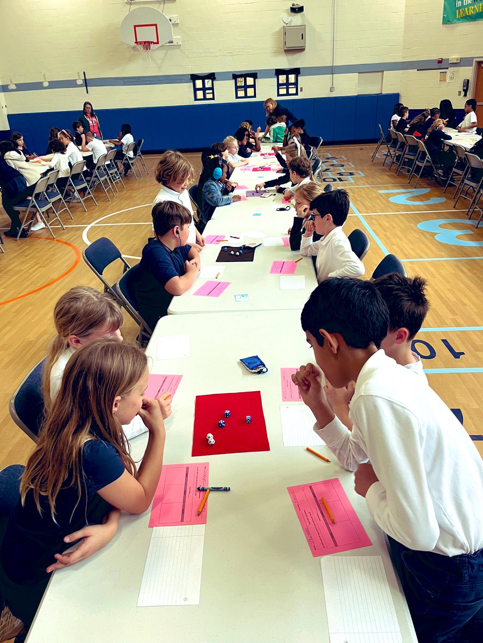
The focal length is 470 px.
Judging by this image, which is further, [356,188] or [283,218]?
[356,188]

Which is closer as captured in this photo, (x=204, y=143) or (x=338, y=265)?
(x=338, y=265)

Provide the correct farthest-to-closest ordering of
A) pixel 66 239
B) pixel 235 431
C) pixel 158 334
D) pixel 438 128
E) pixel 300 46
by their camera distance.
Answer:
pixel 300 46 → pixel 438 128 → pixel 66 239 → pixel 158 334 → pixel 235 431

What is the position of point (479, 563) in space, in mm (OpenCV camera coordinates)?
(604, 616, 1195)

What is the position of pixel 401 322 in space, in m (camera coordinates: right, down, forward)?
(0.60, 0.00, 1.75)

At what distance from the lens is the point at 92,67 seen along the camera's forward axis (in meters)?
13.3

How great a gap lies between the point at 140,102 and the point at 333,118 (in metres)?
5.61

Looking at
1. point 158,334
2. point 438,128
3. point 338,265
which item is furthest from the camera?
point 438,128

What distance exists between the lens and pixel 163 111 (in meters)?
13.7

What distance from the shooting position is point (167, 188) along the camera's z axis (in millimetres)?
4066

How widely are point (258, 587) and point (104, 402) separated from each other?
0.66 m

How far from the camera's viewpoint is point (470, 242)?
5996 millimetres

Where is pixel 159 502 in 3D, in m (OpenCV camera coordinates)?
(-0.26, 0.58, 1.51)

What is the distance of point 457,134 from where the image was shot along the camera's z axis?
931 cm

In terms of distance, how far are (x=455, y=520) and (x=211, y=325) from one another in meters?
1.66

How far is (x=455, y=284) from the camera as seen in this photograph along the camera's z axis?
4.81m

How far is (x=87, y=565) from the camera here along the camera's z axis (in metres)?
1.32

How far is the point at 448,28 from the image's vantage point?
1195 centimetres

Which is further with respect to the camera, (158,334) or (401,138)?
(401,138)

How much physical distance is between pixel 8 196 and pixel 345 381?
7.00 metres

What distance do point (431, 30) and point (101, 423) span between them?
1436 cm

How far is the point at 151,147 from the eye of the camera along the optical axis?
46.6ft

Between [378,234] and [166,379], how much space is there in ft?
16.6
